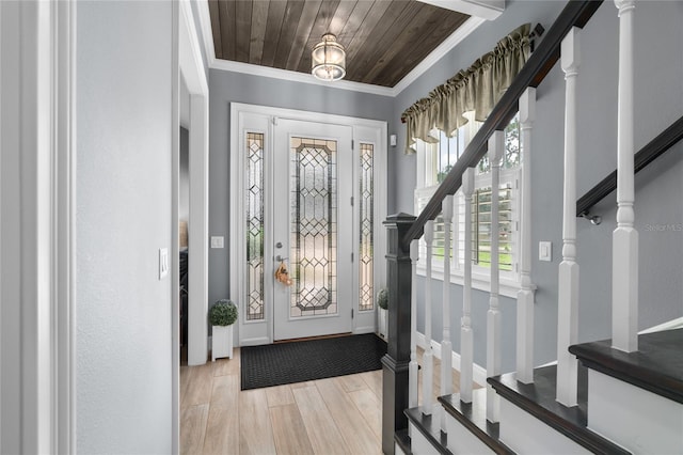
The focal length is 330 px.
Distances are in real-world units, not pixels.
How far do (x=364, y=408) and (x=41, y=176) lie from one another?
2.13m

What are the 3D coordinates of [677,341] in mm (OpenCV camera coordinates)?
(835, 283, 822)

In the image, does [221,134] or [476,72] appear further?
[221,134]

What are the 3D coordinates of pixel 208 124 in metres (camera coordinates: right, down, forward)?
(-1.20, -0.93, 2.98)

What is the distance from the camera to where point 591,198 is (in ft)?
5.28

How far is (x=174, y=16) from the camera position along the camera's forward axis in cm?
145

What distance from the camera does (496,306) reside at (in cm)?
112

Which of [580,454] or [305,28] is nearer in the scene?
[580,454]

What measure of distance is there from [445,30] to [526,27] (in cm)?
79

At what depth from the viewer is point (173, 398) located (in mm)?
1490

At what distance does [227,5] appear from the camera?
2.35 m

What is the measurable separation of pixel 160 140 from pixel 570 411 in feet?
5.10

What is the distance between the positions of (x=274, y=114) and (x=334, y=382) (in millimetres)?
2516

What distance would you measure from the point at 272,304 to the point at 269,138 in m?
1.67

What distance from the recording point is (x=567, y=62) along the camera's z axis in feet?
2.85

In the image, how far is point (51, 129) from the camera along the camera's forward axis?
53cm

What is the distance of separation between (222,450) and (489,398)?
4.62 feet

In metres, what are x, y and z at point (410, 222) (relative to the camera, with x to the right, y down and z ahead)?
(0.33, -0.02, 1.58)

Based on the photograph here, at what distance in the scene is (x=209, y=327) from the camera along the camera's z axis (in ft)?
9.74

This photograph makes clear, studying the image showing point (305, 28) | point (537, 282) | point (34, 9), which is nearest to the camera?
point (34, 9)

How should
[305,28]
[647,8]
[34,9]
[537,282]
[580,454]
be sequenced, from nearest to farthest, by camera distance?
[34,9] → [580,454] → [647,8] → [537,282] → [305,28]

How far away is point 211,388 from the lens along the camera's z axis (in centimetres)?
238
